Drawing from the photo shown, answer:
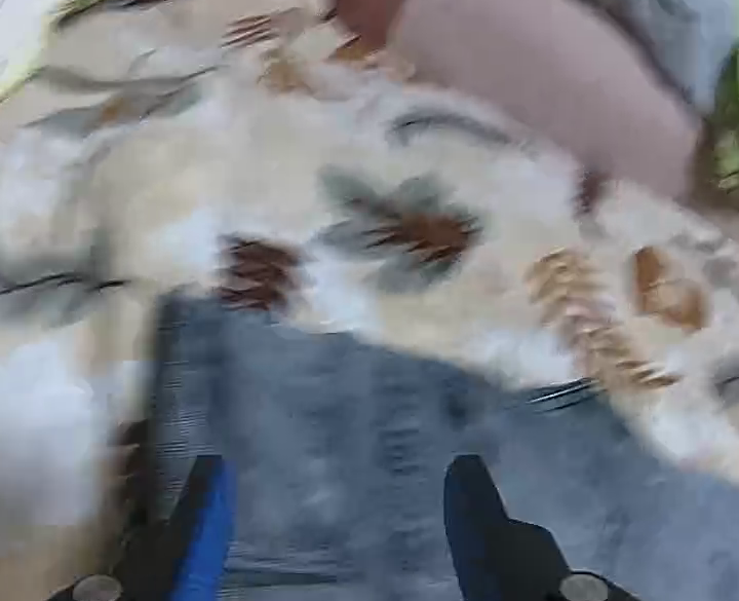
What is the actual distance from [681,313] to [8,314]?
58.4 centimetres

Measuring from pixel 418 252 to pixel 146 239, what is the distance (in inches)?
8.07

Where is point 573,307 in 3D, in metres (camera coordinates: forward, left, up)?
(0.490, -0.164, -0.005)

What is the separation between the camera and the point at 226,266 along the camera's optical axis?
337 millimetres

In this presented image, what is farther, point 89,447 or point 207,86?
point 207,86

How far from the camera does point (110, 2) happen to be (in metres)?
0.458

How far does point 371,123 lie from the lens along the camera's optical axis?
521 millimetres

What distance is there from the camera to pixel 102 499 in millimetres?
223

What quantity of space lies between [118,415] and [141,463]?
2.4cm

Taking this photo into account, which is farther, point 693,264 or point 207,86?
point 693,264

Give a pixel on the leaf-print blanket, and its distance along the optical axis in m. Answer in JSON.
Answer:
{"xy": [9, 427], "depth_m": 0.218}

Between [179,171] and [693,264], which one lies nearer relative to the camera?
[179,171]

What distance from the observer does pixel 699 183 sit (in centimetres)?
75.6

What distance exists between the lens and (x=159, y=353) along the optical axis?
25.4 cm

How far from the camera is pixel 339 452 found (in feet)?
0.825

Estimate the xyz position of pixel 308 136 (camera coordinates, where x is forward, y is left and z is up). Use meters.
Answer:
(0.465, 0.045, 0.124)

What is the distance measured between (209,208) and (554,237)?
342 mm

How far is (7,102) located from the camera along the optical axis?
0.333 m

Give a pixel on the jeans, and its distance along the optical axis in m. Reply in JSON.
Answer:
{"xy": [399, 510], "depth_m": 0.249}
